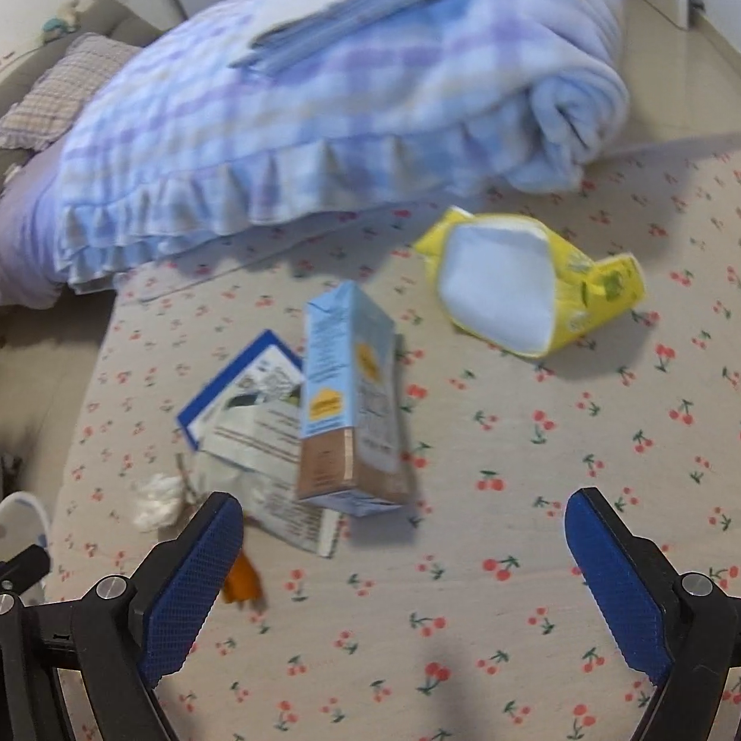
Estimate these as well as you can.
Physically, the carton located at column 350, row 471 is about 0.121 m in length.
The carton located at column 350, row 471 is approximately 0.049 m in width.
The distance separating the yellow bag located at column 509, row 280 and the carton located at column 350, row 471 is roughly 0.122 m.
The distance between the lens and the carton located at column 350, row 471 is 0.177 m.
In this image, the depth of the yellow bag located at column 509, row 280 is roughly 0.208 m.
